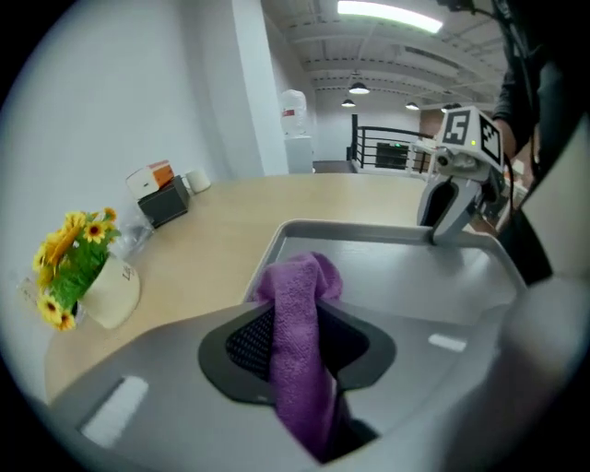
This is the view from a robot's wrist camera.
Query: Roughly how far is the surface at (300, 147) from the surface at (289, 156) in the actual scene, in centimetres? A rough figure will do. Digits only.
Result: 15
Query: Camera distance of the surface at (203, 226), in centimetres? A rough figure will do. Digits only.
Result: 28
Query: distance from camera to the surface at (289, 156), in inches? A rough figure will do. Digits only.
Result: 53
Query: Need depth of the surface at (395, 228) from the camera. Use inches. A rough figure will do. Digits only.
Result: 7
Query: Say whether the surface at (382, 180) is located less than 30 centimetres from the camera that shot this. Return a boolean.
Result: False
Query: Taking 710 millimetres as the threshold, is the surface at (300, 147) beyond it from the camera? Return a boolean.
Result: True
